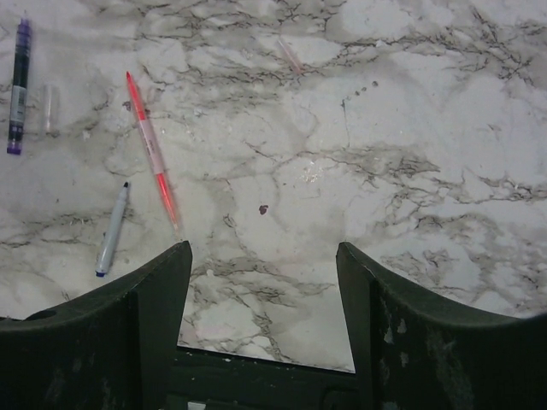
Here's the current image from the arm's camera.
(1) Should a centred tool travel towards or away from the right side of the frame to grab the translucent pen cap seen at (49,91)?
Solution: Away from
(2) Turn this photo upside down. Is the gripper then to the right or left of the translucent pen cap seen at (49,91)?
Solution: Left
